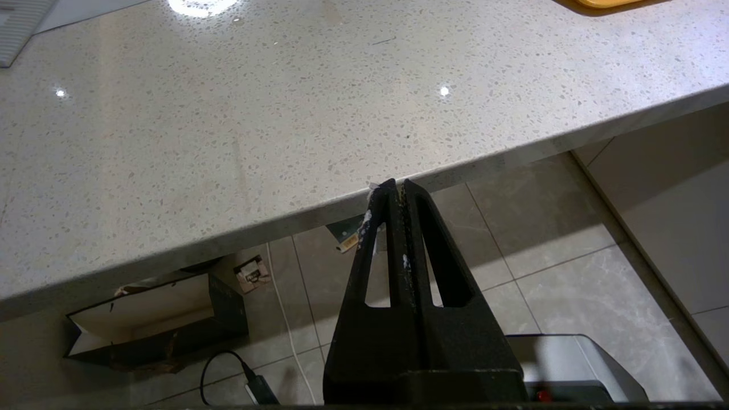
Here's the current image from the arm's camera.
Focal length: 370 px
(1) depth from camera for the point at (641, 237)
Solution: 103.5 centimeters
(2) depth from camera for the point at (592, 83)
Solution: 33.2 centimeters
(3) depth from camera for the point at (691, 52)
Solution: 34.9 centimeters
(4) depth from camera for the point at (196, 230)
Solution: 27.2 centimeters
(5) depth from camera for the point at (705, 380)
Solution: 97.3 centimeters
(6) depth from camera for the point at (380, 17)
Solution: 37.3 centimeters
